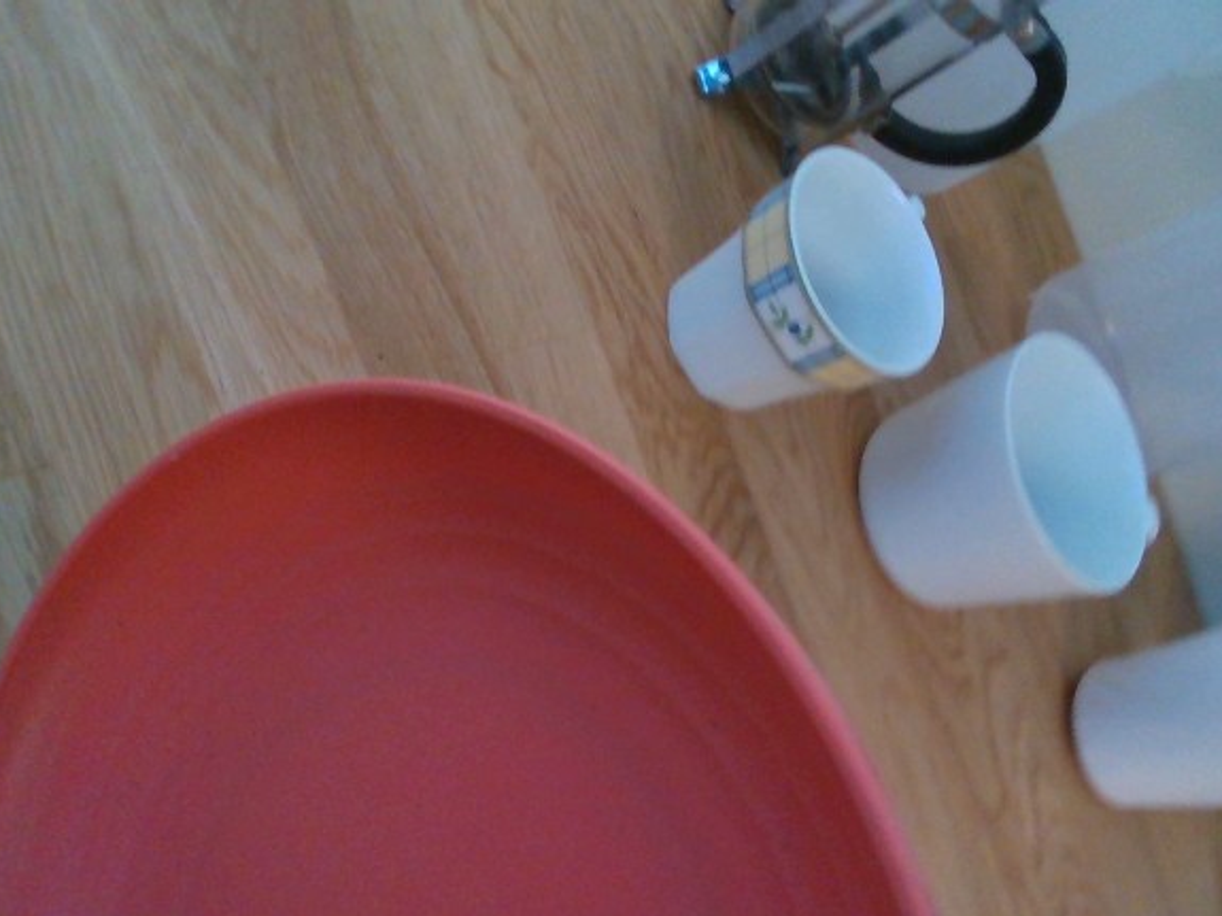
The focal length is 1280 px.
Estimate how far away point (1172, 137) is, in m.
0.733
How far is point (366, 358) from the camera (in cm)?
41.1
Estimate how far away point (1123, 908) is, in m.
0.605
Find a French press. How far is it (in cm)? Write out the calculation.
Location: (821, 69)
Edge pixels: (698, 86), (1063, 86)
Size in pixels = 1063 − 698 = 365 px
True size ≈ 15.5 cm
Distance = focal length × true size ÷ size in pixels = 1280 × 15.5 ÷ 365 = 54.4 cm
